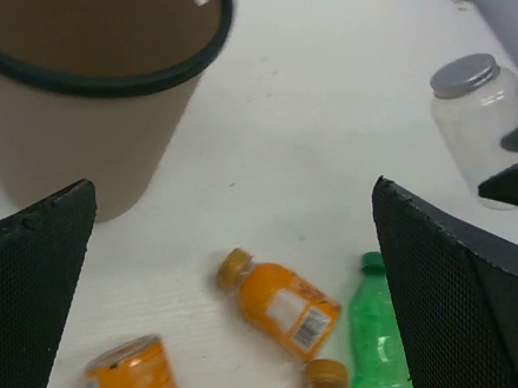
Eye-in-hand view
- If image x increased to the left instead, would the x of the labelled orange bottle near (284,305) minus the x of the green cap near (372,265) be negative or positive?
A. positive
B. negative
- A.
- Would someone who claims the green bottle near (380,387) lies right of the image centre be mistaken?
A. no
B. yes
- A.
- Would a line sliding down from the top of the photo reach the green cap near (372,265) before the green bottle near (380,387)?
A. no
B. yes
- B.
- To help someone find the green bottle near (380,387), should I tell them to look left of the labelled orange bottle near (284,305) in the image?
A. yes
B. no
- B.
